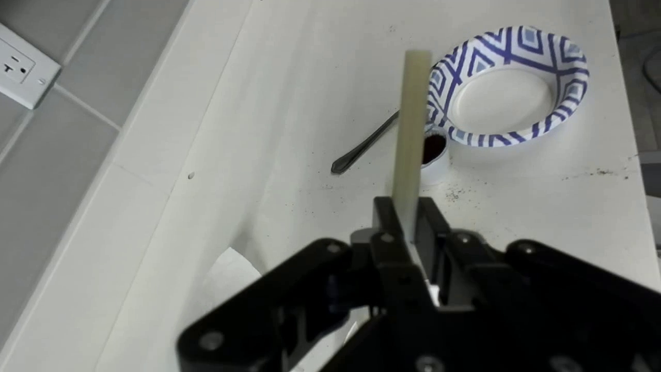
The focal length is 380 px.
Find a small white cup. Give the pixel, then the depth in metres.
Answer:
(438, 169), 0.375 metres

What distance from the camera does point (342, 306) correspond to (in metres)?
0.122

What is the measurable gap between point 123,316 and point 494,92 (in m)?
0.547

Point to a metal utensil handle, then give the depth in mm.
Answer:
(358,153), 463 mm

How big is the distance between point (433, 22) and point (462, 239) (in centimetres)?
46.8

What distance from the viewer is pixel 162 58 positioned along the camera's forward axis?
1.978 feet

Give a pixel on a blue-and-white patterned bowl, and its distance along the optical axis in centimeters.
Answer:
(571, 84), 34.3 centimeters

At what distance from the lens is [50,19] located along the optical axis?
473 mm

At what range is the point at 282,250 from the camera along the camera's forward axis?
17.59 inches

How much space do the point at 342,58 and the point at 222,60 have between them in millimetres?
263

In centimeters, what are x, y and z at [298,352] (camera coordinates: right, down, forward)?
(-0.9, 4.4, 10.2)

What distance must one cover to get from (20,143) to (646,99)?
1.568 metres

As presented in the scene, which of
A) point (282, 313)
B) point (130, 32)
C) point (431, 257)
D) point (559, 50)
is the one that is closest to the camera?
point (282, 313)

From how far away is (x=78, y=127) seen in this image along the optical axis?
0.494 metres

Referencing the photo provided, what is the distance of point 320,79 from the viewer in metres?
0.567

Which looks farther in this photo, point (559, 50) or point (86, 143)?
point (86, 143)

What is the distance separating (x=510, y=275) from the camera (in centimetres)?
10.0

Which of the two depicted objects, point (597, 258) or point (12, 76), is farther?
point (12, 76)

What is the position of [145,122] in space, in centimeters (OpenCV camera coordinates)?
(-28.2, -9.8, 56.9)

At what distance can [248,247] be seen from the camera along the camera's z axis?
47.3 cm
